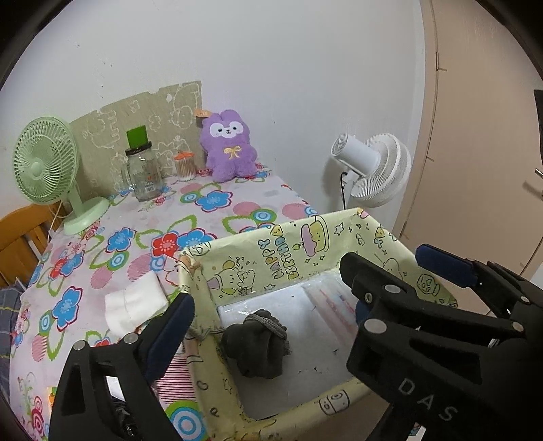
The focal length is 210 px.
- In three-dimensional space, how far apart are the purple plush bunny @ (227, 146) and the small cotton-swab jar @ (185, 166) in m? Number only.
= 0.132
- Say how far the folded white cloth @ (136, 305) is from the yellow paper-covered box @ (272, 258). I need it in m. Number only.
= 0.173
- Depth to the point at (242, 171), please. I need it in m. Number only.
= 0.512
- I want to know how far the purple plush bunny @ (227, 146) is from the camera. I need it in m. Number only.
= 0.482
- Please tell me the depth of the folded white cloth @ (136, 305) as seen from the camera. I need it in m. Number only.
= 0.200
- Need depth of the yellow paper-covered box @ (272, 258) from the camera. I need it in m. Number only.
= 0.201
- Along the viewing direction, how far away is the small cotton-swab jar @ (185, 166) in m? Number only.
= 0.508
